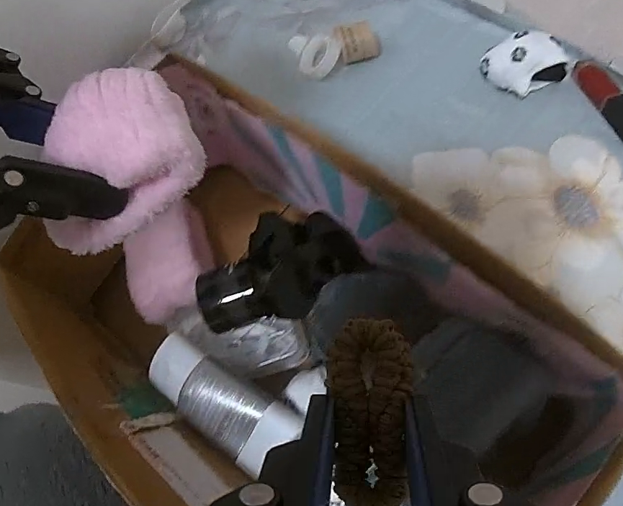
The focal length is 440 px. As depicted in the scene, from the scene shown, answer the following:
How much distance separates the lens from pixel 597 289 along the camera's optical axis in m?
0.222

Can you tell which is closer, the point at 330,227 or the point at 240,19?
the point at 330,227

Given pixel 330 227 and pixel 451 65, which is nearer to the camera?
pixel 330 227

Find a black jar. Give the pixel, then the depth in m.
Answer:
(232, 296), 0.216 m

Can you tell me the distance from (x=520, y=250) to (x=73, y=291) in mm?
290

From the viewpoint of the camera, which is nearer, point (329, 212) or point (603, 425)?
point (603, 425)

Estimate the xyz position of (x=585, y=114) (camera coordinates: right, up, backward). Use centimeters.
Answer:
(19.8, 10.8, -27.1)

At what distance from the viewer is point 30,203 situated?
0.363ft

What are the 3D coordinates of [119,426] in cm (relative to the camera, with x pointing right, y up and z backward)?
(-9.2, -7.8, -18.1)

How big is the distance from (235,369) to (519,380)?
144 mm

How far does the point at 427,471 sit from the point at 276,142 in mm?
171

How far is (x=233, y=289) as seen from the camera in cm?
21.6

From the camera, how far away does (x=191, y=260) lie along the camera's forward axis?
247mm

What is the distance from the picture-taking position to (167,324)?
24.4 centimetres

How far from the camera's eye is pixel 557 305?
141 mm

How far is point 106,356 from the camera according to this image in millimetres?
242

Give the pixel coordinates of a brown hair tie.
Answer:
(369, 412)

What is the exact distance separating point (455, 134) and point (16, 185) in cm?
26.4

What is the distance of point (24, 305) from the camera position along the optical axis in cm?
20.6
